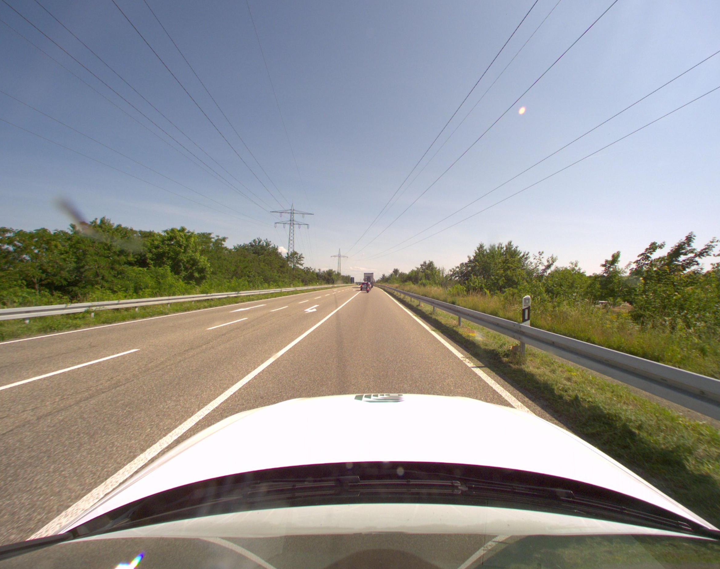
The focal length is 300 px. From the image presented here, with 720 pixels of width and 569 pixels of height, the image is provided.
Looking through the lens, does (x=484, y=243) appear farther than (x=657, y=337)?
Yes

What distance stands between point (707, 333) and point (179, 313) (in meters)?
19.1

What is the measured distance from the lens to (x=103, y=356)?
6.49m

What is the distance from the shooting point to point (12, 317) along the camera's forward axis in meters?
8.95

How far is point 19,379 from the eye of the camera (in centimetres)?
506

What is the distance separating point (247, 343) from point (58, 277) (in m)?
18.5

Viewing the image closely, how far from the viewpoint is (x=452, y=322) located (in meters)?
9.82

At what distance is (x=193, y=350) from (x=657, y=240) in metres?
23.1

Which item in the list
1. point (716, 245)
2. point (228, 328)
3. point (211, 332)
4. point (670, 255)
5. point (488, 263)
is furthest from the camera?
point (488, 263)

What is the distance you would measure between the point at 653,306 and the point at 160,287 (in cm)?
2571

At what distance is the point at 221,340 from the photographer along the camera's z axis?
8.12 m

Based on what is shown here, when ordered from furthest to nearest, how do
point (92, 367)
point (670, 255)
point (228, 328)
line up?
point (670, 255), point (228, 328), point (92, 367)

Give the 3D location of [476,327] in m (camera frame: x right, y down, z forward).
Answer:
(3.81, 1.40, 9.49)

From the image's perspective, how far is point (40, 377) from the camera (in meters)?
5.11

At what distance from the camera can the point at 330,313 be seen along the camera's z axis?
47.1 feet

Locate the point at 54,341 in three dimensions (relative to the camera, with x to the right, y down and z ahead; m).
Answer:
(-7.95, 1.47, 8.17)

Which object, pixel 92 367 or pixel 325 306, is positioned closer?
pixel 92 367

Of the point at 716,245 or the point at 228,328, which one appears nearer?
the point at 228,328

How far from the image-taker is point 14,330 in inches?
340

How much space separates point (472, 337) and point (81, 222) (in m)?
30.4

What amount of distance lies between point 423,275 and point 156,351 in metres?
60.2

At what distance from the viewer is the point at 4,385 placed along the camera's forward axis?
4672 millimetres

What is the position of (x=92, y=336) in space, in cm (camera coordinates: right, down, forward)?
(-755, 146, 881)
